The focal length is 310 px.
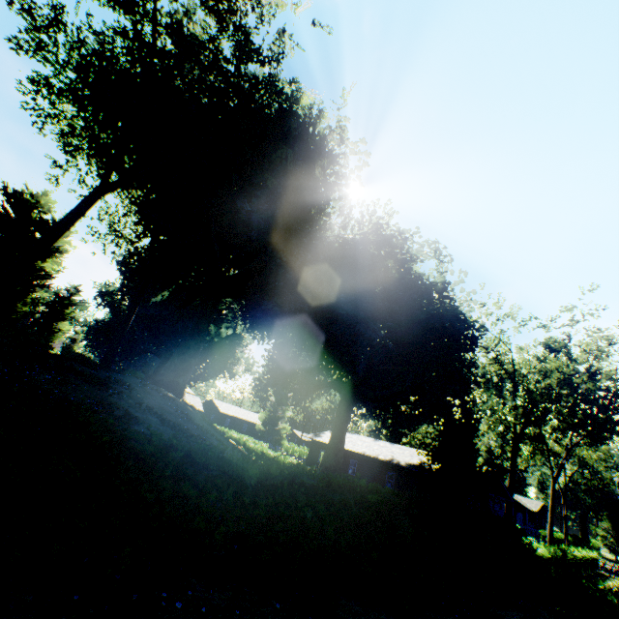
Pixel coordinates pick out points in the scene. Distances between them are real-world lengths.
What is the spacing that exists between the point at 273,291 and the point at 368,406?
17809 mm

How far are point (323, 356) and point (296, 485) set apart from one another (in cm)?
2372

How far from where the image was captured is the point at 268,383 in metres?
37.7

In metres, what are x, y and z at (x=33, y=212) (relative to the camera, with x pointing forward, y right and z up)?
(41.31, -36.86, 12.97)

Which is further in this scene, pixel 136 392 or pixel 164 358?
pixel 164 358

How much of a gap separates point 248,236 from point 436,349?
2000 centimetres

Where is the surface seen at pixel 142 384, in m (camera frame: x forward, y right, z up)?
(17.45, -9.41, -4.23)

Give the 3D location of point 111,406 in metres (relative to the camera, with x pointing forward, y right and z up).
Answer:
(11.00, -7.03, -3.45)

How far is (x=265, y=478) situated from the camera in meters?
6.61

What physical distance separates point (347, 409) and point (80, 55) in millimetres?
31619

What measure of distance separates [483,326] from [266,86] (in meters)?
23.5

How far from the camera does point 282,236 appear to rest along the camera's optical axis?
2195cm

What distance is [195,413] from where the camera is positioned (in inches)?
826

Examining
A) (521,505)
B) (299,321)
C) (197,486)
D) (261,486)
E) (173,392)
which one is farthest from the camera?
(521,505)

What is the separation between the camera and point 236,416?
7094 cm

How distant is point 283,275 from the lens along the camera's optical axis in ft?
97.0

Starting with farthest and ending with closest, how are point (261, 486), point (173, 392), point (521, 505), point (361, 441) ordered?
point (521, 505)
point (361, 441)
point (173, 392)
point (261, 486)

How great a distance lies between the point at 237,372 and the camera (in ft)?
199

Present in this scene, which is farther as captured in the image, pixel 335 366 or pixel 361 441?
pixel 361 441

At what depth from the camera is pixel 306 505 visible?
23.6 ft

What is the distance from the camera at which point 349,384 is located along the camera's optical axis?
32.0 meters

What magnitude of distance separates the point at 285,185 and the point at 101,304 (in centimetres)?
4907

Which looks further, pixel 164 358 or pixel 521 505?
pixel 521 505
